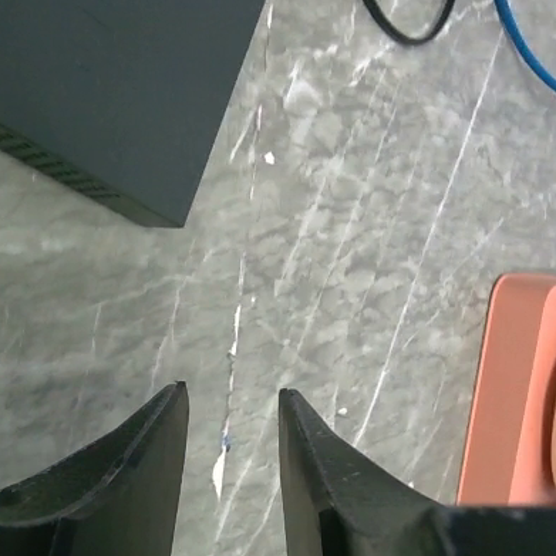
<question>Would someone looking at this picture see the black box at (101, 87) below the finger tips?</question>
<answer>No.</answer>
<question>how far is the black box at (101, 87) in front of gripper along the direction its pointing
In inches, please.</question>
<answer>The black box at (101, 87) is 2.8 inches ahead.</answer>
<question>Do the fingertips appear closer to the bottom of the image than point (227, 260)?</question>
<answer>Yes.</answer>
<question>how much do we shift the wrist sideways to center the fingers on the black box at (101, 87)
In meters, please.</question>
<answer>Something like 0.038 meters left.</answer>
